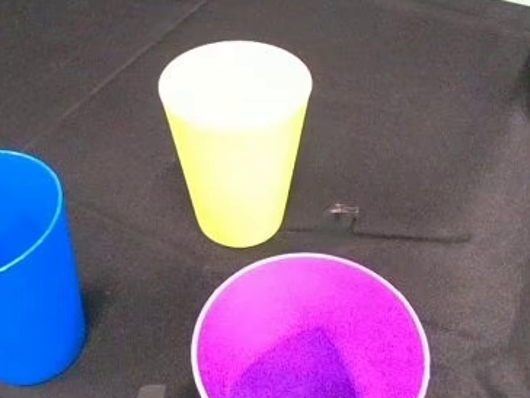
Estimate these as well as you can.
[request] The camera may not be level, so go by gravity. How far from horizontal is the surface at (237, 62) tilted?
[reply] 69 deg
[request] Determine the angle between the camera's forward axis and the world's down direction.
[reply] 45 deg
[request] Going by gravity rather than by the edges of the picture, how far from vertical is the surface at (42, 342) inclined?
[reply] 7 deg
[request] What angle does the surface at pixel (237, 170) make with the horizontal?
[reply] 81 deg
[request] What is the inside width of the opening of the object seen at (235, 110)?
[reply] 2.3 inches
